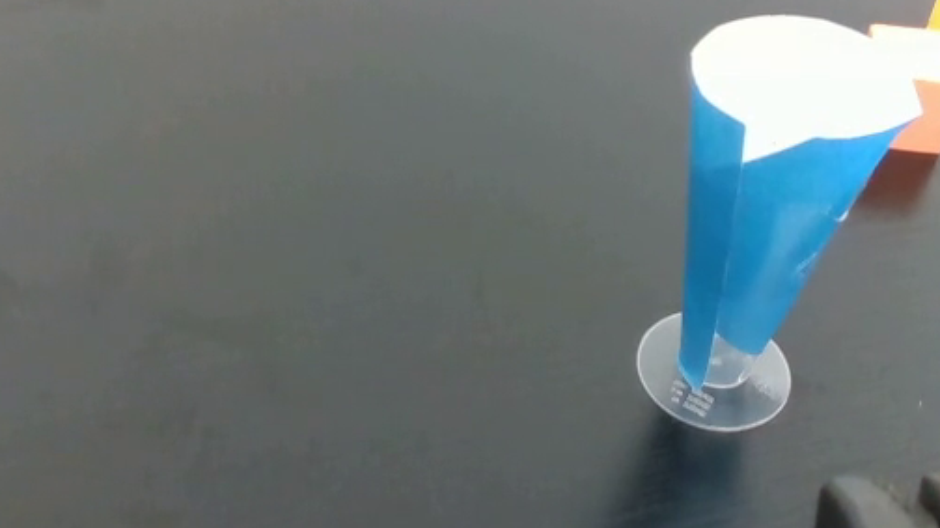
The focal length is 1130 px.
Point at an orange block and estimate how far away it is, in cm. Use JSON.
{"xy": [929, 53], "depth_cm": 46.2}
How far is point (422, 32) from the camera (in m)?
0.532
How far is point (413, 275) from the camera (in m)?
0.415
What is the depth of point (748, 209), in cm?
30.1
